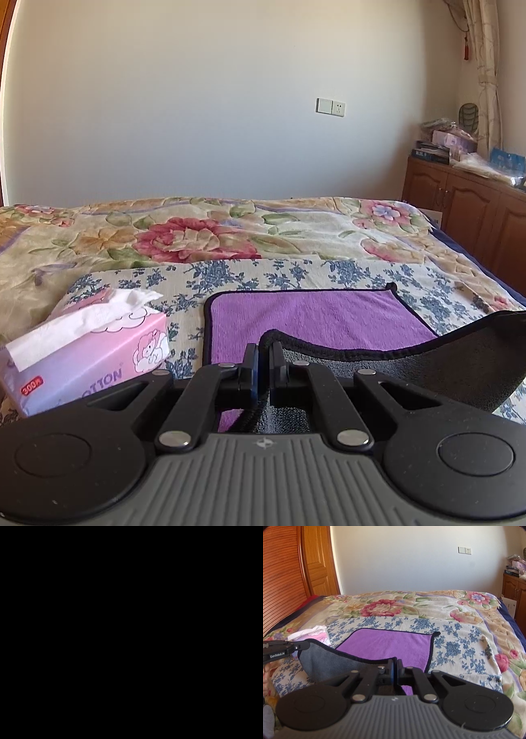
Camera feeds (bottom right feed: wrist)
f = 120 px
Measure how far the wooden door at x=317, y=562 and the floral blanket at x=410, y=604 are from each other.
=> My estimate is 1616mm.
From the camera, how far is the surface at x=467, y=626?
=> The depth is 396mm.
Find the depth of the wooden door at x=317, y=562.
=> 1281mm or so.
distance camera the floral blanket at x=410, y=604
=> Roughly 703mm.
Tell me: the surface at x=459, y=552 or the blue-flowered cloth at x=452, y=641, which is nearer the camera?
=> The blue-flowered cloth at x=452, y=641 is closer.
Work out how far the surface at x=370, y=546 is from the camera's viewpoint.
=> Around 1365mm.
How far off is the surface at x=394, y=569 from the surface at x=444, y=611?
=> Approximately 1221mm.
